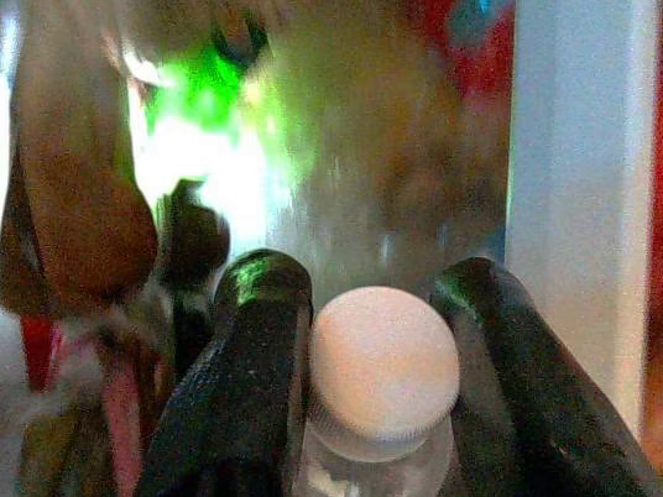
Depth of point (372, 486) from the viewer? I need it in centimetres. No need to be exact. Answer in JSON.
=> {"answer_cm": 10}
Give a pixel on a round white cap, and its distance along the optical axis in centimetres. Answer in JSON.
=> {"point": [385, 372], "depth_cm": 8}
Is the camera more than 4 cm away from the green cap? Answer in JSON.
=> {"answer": null}
